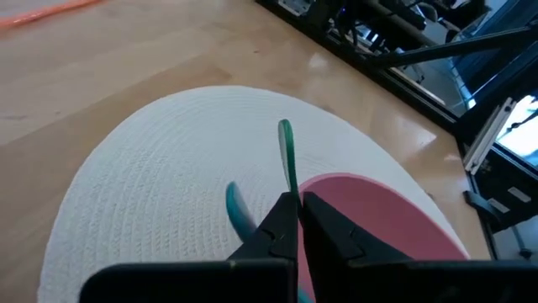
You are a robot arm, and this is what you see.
Input: What's the distance from my viewpoint to the orange straw?
Output: 24.9 centimeters
Input: Which horizontal and vertical shift centers the end effector on the orange straw?
Output: left: 23.6 centimeters; up: 8.8 centimeters
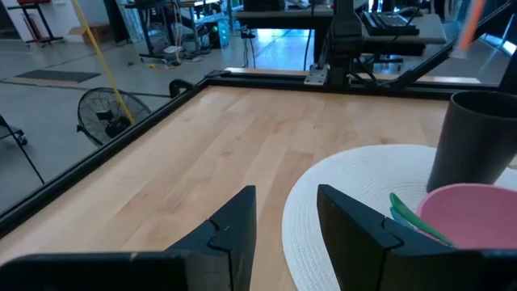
Input: What's the distance from my viewpoint to the cup at [477, 150]?
Output: 27.0 centimeters
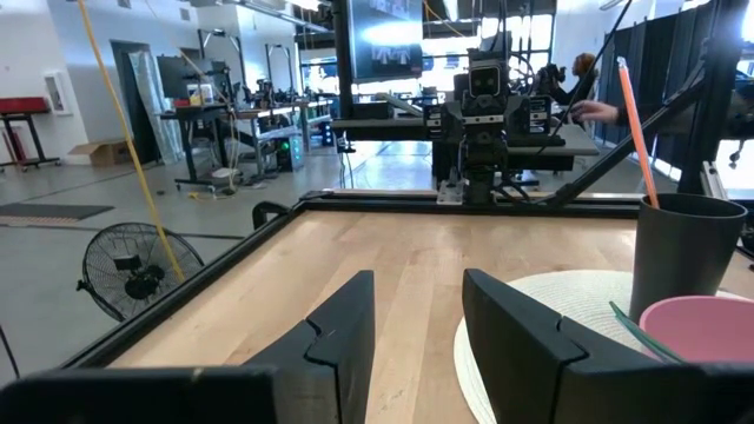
Input: What's the distance from my viewpoint to the orange straw?
Output: 37.0 centimeters
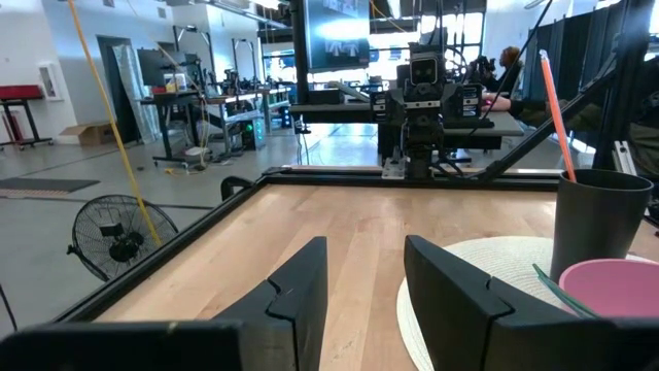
Input: What's the distance from my viewpoint to the cup at [602, 201]?
Output: 32.2 centimeters
